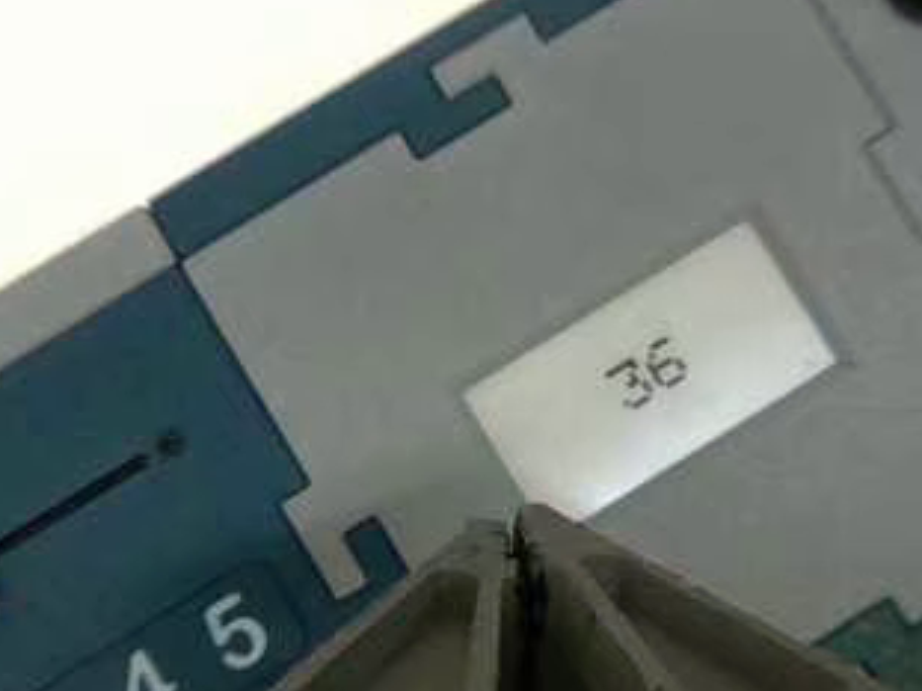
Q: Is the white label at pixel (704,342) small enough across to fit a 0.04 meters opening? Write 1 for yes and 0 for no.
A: 1
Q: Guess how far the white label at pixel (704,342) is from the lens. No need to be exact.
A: 0.19 meters
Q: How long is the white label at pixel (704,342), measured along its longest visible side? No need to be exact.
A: 0.05 meters
